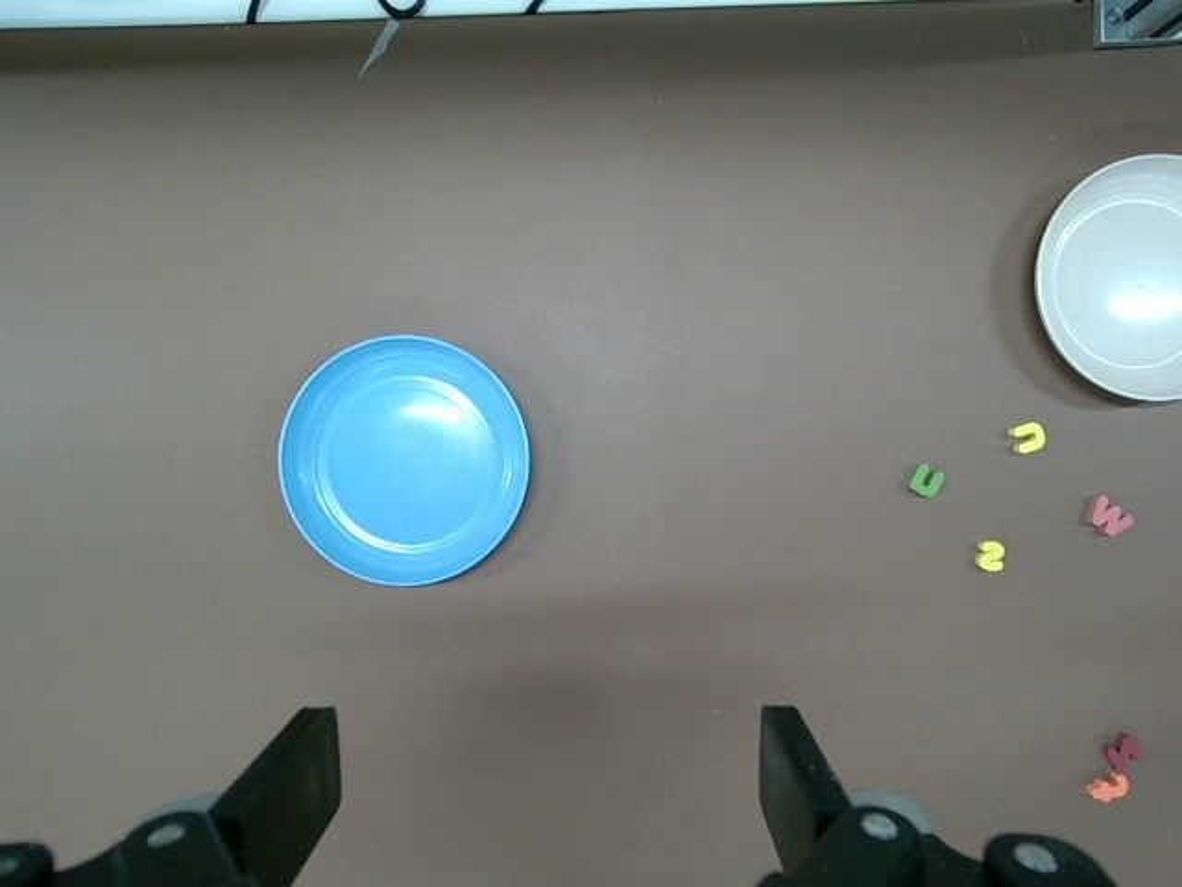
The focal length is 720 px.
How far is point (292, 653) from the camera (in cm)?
58.7
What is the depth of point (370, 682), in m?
0.59
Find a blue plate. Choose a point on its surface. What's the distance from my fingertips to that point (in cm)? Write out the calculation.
Where the fingertips would meet: at (551, 722), depth ≈ 16.4 cm
Blue plate: at (403, 442), depth ≈ 57.8 cm
Ahead = object depth − fingertip depth = 57.8 − 16.4 = 41.4 cm
Right of the fingertips ≈ -14.6 cm
Down from the fingertips ≈ -7.0 cm
Total distance = √(ahead² + right² + down²) = √(41.4² + (-14.6)² + (-7.0)²) = 44.5 cm
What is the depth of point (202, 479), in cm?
58.4
